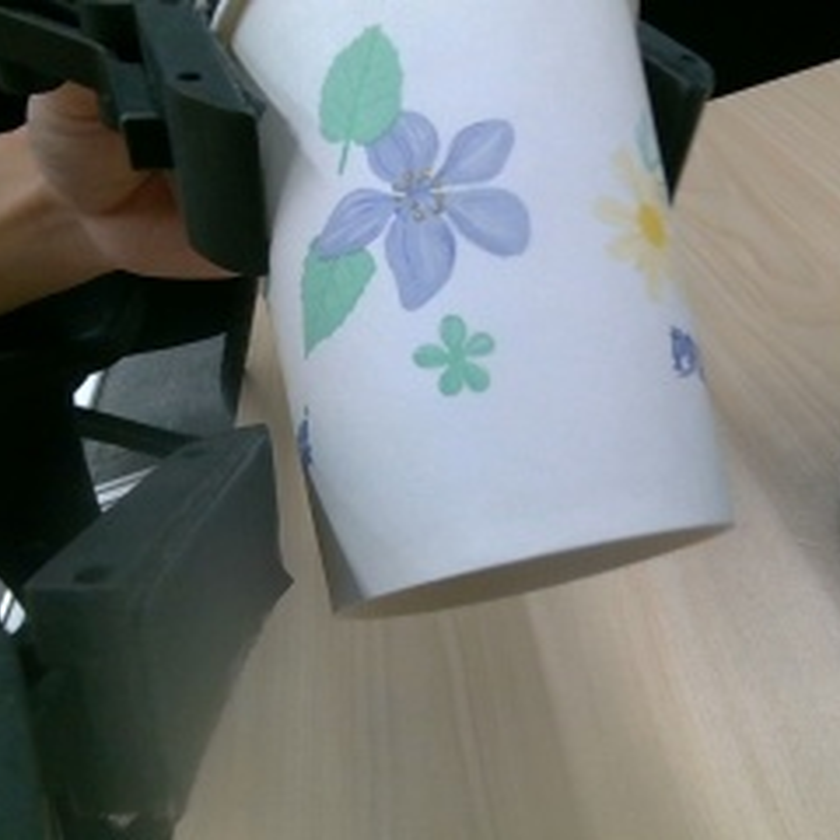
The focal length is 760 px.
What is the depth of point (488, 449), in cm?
8.8
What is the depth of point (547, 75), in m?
0.096
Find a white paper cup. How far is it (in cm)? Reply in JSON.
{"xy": [484, 327], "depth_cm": 9.0}
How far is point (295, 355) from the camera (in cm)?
10.3
